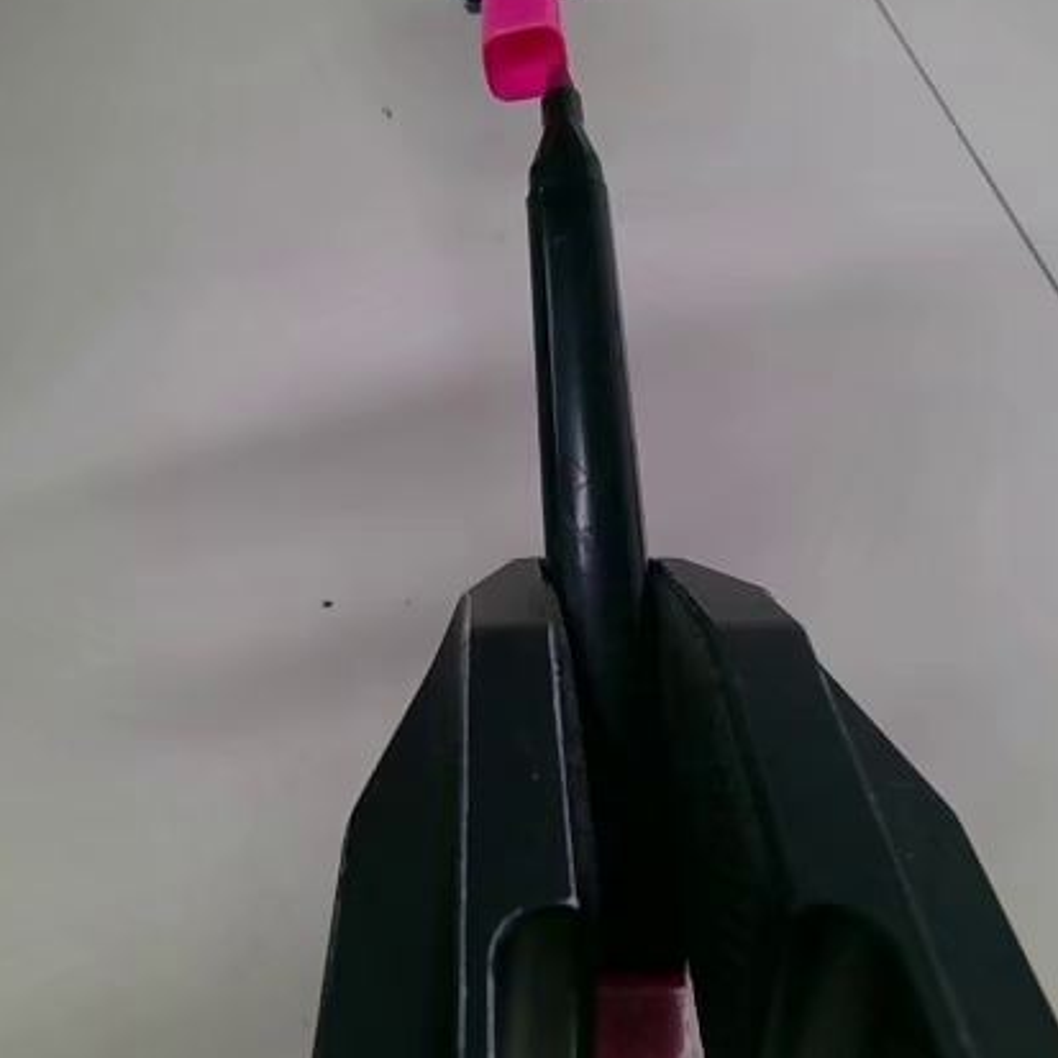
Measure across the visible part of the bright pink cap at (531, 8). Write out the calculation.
Actual span ≈ 1.0 cm
Edges: (482, 11), (559, 7)
Span in pixels = √((559 - 482)² + (11 - 7)²) = 77 px
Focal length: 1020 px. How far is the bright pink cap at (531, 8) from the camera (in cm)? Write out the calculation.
Depth = focal length · actual span / span in pixels = 1020 · 1.0 / 77 = 13.2 cm
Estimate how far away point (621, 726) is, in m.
0.083
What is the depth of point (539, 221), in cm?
10.7
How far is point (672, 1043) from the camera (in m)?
0.077
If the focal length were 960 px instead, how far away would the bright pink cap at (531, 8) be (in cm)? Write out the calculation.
Depth = focal length · actual span / span in pixels = 960 · 1.0 / 77 = 12.5 cm
